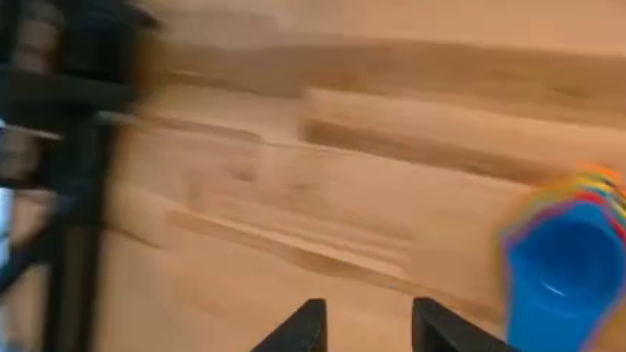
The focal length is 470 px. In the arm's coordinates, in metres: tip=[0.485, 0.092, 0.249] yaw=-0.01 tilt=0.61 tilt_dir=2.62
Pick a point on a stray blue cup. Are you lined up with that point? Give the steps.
Stray blue cup: at (568, 256)
Spot straight below the gripper: (515, 251)
Offset right in the picture ≈ 0.026 m
Offset up in the picture ≈ -0.003 m
Picture right, in the arm's axes = (cos(yaw), sin(yaw)) = (cos(-0.01), sin(-0.01)) = (1.000, -0.010)
Picture up, in the arm's axes = (-sin(yaw), cos(yaw)) = (0.010, 1.000)
Move = offset right × picture right + offset up × picture up = 0.026 × (1.000, -0.010) + (-0.003) × (0.010, 1.000) = (0.026, -0.003) m
New position = tip + move = (0.485, 0.092) + (0.026, -0.003) = (0.511, 0.089) m
Length of the move = √(0.026² + (-0.003)²) = 0.026 m
Lined up (within 0.02 m)? 0.026 ≥ 0.02, so no
